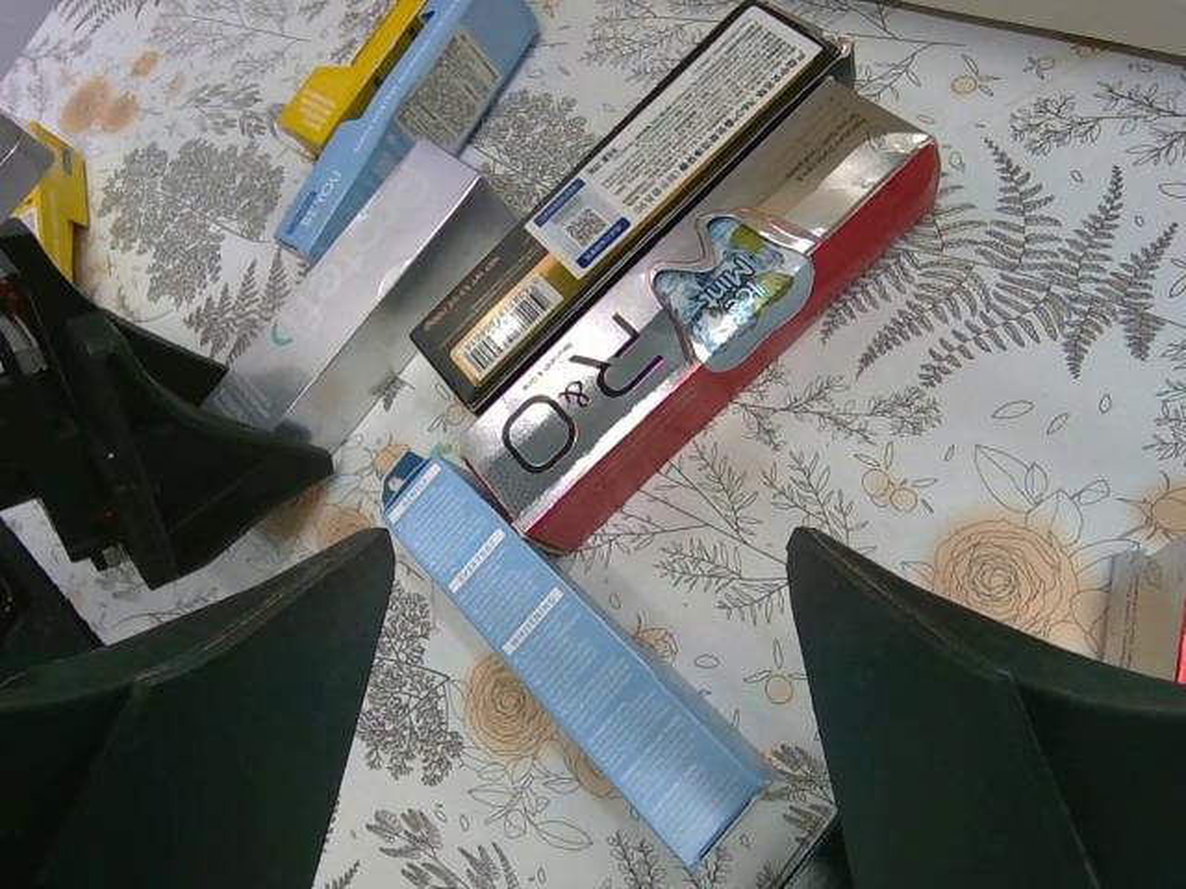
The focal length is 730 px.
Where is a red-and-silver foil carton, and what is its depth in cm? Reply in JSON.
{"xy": [727, 291], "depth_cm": 24.2}
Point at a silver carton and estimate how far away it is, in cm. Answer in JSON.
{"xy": [336, 347], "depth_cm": 29.9}
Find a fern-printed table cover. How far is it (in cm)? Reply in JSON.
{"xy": [973, 425], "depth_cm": 24.1}
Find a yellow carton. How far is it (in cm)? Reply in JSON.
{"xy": [336, 93], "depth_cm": 34.9}
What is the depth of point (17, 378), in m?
0.216
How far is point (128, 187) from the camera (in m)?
0.447
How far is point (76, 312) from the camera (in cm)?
27.2
